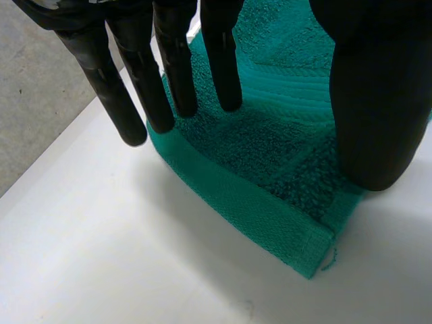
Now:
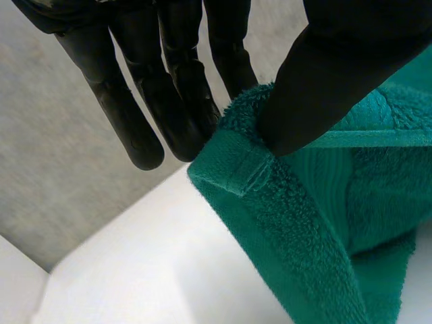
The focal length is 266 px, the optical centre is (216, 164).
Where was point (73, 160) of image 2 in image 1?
out of view
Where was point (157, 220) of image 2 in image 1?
[60, 162]
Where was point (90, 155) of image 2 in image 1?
out of view
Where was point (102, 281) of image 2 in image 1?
out of view
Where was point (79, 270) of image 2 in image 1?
out of view
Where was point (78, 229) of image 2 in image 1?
out of view
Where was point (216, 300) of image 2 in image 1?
[142, 210]
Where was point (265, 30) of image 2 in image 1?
out of view
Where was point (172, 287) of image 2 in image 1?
[78, 224]
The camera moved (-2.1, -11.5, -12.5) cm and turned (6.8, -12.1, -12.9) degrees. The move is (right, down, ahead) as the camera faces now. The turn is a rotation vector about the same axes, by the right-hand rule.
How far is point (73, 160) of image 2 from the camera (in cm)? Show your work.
Match in image 1: out of view, so can't triangulate
Estimated depth ~ 64.1 cm
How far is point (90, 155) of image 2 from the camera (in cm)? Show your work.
Match in image 1: out of view, so can't triangulate
Estimated depth ~ 65.4 cm
